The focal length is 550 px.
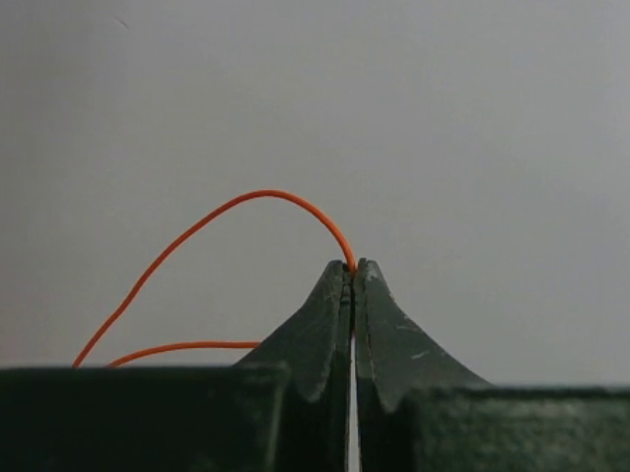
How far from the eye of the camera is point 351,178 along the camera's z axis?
304mm

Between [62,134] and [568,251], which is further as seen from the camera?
[568,251]

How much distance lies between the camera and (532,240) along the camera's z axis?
0.315 metres

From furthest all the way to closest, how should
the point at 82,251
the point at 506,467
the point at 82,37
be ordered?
1. the point at 82,251
2. the point at 82,37
3. the point at 506,467

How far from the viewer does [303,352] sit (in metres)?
0.086

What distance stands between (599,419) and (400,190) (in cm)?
27.9

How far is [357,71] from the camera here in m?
0.289

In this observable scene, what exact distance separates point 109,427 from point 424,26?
28.8 cm

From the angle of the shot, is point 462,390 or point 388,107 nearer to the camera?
point 462,390

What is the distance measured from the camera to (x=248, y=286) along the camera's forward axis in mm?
320

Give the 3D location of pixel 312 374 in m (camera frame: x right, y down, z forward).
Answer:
(0.000, 0.019, 0.077)

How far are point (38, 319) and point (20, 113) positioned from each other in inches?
4.49

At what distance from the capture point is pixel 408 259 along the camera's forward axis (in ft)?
1.041

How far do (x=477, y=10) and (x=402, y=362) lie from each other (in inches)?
10.08

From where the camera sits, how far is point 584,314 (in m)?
0.329

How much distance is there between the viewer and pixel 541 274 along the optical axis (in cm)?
32.1

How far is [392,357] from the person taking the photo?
0.083m

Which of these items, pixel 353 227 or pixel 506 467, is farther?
pixel 353 227

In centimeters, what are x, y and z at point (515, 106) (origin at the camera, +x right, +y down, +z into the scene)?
(11.1, -7.2, 29.5)

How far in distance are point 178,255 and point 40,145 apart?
9.2cm

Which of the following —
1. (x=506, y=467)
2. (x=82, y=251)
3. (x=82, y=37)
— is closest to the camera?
(x=506, y=467)

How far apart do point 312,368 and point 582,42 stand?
283 millimetres

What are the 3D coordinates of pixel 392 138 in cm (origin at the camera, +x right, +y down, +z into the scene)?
(4.3, -5.4, 29.9)
